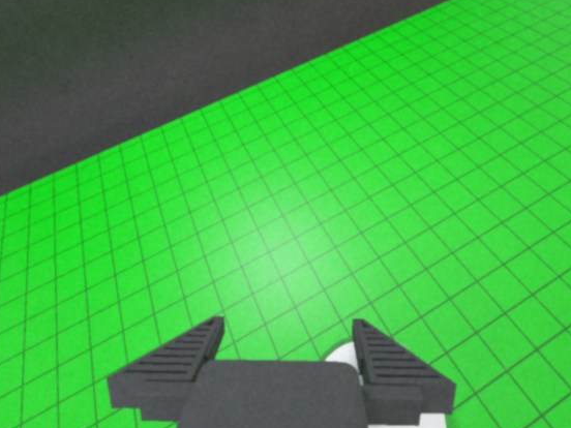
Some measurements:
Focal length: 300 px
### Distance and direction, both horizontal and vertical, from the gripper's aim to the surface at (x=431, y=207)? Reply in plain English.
4.9 inches right and 1.1 inches up, roughly.

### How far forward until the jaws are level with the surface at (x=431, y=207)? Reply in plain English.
4.9 inches.

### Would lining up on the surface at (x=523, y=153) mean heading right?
yes

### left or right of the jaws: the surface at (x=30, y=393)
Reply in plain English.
Left!

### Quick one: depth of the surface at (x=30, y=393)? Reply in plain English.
9.2 inches, roughly.

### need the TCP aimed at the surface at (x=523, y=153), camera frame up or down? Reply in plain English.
Move the hand up.

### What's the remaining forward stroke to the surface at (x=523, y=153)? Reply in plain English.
The surface at (x=523, y=153): 6.1 inches.

